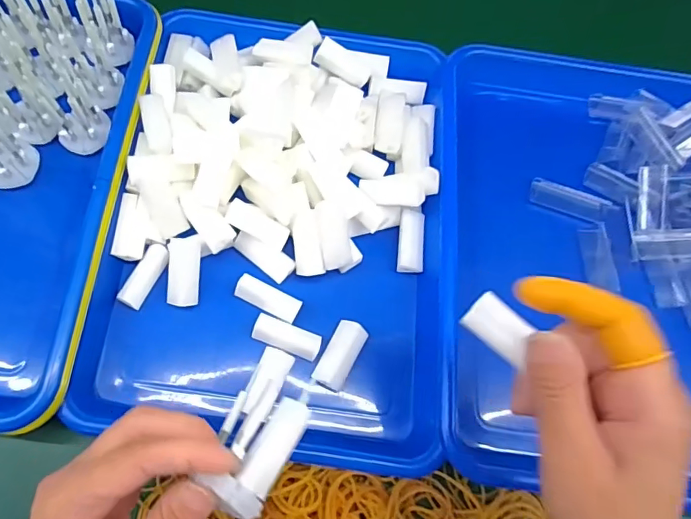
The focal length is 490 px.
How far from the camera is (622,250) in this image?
0.40m

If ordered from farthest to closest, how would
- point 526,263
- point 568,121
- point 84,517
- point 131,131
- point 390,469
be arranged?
point 568,121 → point 526,263 → point 131,131 → point 390,469 → point 84,517

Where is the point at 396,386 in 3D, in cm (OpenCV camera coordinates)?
(3.2, 8.6, 33.8)

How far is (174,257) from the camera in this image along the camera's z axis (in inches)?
12.70

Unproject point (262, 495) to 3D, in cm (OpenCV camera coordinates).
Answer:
(-3.9, 10.7, 21.8)

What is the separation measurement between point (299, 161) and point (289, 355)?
0.13 metres

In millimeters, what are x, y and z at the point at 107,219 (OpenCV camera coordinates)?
(-160, -27, 308)

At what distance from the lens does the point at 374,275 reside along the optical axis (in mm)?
365

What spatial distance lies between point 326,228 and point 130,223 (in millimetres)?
137

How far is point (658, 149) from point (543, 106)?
93mm

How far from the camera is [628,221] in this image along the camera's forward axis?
1.321 ft

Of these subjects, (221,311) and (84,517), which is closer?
(84,517)

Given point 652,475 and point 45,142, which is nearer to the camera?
point 652,475

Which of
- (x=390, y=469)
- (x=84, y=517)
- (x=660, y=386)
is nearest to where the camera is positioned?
(x=84, y=517)

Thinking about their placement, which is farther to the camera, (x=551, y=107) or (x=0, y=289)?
(x=551, y=107)

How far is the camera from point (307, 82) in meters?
0.38

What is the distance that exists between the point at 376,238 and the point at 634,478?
21.0cm

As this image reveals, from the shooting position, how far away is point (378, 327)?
1.156 ft

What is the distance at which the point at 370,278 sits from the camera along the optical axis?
1.193 ft

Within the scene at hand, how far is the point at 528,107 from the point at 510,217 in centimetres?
12.0

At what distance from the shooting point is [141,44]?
362mm

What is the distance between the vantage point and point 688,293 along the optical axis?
40.0cm
